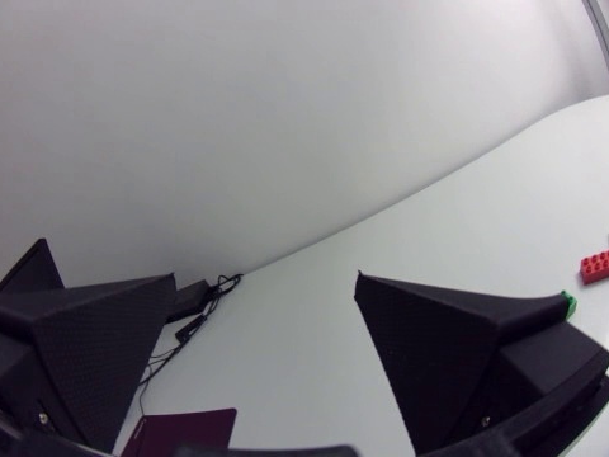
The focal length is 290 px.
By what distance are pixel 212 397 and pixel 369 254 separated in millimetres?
449

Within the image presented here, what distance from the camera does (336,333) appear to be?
18.72 inches

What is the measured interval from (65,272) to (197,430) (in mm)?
1079

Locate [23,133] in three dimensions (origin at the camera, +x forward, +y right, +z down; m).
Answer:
(0.704, -1.137, -0.370)

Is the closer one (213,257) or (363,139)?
(363,139)

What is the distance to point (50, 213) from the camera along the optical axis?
84.4 cm

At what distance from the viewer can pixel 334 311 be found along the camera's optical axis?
0.535 metres

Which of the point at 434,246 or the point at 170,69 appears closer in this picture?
the point at 434,246

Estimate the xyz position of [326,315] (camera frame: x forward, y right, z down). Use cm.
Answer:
(53.4, 4.5, 16.5)

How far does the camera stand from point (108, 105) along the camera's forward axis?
694 mm

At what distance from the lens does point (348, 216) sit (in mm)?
838

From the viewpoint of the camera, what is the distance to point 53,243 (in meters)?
0.900

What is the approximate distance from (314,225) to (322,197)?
0.089 m

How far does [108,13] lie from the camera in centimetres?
56.5

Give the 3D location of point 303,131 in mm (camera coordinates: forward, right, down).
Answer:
(744, 2, -259)

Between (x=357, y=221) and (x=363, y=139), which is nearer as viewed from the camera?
(x=363, y=139)

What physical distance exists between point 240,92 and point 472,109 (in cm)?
68.4

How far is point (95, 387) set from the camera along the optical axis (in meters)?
0.050

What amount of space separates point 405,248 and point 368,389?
1.094 ft

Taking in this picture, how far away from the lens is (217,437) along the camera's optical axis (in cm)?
34.8

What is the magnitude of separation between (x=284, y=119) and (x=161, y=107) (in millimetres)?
364
